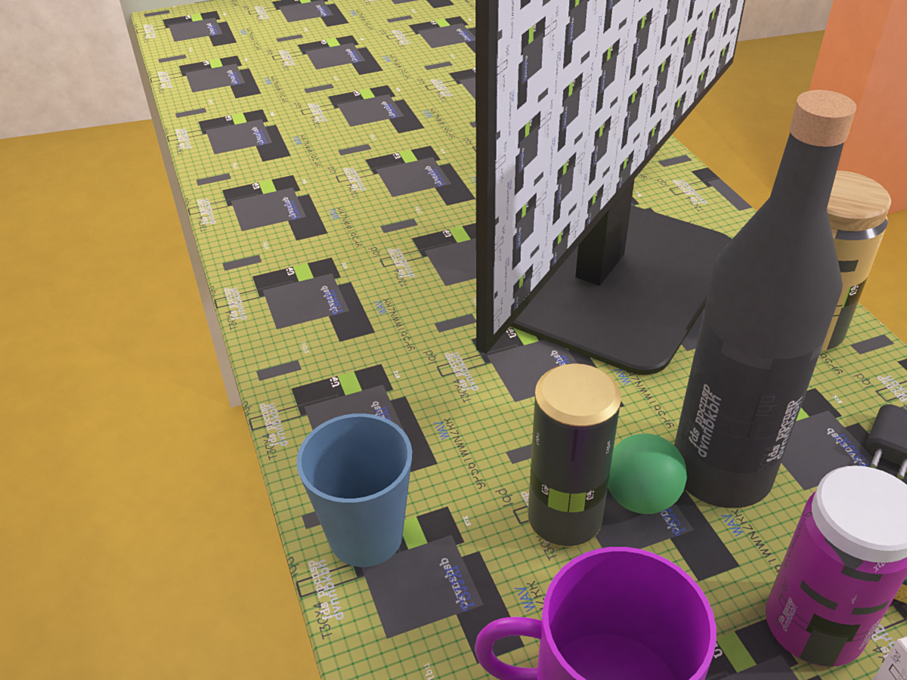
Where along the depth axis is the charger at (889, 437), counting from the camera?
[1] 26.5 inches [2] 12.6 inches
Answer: 1
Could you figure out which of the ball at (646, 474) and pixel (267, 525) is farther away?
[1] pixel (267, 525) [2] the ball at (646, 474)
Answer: 1
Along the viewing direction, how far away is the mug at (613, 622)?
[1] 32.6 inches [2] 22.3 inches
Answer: 2
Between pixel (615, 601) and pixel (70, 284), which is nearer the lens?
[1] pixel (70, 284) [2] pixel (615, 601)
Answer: 2
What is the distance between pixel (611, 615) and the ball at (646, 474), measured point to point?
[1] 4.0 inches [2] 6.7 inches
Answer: 1
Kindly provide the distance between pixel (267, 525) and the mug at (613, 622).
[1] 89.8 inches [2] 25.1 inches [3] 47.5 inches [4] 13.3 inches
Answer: 3
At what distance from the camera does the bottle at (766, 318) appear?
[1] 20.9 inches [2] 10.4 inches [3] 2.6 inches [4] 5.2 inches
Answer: 1
